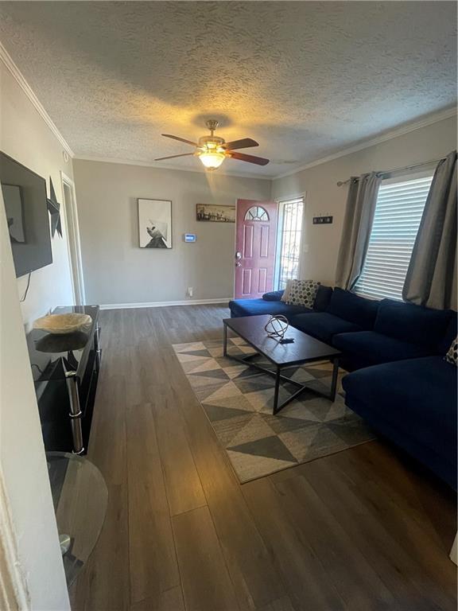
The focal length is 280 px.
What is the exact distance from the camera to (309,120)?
2859mm

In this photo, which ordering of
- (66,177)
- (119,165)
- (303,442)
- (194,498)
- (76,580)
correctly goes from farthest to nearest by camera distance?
(119,165) > (66,177) > (303,442) > (194,498) > (76,580)

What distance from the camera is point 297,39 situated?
167 centimetres

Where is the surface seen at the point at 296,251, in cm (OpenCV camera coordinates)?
(129, -103, 522)

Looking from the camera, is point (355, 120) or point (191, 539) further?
point (355, 120)

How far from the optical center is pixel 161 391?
257 cm

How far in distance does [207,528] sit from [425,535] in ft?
3.55

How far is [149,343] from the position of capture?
11.9ft

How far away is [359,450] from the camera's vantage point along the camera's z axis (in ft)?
6.23

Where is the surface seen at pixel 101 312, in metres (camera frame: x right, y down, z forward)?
(-2.27, 0.12, 4.89)

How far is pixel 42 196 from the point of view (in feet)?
7.57

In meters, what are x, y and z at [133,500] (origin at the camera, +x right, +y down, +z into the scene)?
(-0.53, 1.07, 1.52)

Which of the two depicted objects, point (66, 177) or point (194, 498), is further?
point (66, 177)

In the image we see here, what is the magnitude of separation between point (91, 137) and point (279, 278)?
3.98m

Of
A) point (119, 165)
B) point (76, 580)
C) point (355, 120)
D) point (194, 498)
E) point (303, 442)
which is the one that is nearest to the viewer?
point (76, 580)

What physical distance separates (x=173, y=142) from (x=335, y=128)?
79.2 inches

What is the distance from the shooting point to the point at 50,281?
282cm

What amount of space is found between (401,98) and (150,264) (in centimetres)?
418

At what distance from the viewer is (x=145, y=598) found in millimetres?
1113

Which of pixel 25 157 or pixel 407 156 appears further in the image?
pixel 407 156

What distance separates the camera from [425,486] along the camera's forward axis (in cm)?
163

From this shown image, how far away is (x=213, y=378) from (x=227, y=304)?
296cm

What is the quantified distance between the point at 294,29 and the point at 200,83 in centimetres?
83
